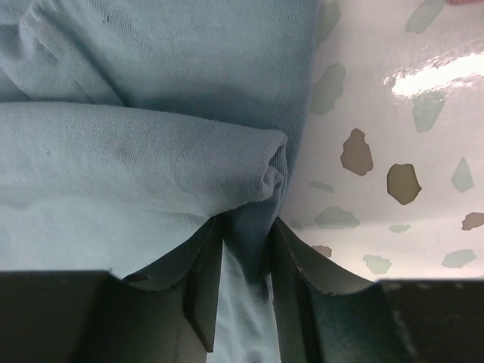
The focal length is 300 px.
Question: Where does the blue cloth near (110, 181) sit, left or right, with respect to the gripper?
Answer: left

